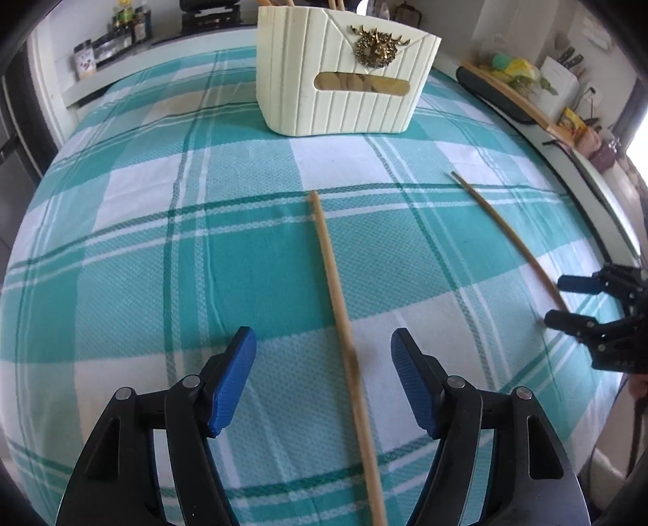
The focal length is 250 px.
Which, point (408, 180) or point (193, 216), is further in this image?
point (408, 180)

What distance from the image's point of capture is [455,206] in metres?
0.193

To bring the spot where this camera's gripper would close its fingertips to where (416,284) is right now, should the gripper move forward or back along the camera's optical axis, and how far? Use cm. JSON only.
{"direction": "forward", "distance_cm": 1.9}

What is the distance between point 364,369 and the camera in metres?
0.120

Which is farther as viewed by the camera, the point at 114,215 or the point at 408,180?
the point at 408,180

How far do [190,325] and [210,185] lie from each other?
4.17 inches

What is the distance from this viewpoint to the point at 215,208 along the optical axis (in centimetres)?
15.8

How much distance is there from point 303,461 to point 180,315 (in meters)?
0.099

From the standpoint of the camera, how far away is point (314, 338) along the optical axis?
0.413 feet

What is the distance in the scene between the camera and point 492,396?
67mm

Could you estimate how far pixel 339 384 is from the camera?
11.6 cm

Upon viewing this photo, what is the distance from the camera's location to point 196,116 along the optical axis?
21.9 cm

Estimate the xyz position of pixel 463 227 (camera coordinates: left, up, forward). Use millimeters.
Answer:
(-117, 34, 182)

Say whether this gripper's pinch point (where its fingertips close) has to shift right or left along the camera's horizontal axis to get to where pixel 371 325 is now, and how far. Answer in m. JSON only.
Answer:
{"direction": "right", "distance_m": 0.027}

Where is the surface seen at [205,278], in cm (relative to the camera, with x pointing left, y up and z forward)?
(6.7, -0.6, 13.3)

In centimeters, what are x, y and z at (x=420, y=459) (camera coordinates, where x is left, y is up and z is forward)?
(-5.3, -10.2, 9.7)

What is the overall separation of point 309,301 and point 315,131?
0.162 metres

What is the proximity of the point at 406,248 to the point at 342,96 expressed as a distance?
0.473ft

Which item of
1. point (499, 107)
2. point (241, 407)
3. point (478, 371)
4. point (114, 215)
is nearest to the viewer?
point (241, 407)

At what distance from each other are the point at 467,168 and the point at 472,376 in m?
0.221

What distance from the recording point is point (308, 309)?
133 millimetres

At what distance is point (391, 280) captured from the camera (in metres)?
0.148

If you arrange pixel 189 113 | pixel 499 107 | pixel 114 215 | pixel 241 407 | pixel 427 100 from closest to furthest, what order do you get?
pixel 241 407 → pixel 114 215 → pixel 189 113 → pixel 427 100 → pixel 499 107

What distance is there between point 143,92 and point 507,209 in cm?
56.7

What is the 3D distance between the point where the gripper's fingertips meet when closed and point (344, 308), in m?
0.018

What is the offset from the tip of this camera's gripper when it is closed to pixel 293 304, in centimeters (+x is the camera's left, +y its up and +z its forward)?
(1.5, 1.5, 0.3)

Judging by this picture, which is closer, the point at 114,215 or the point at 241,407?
the point at 241,407
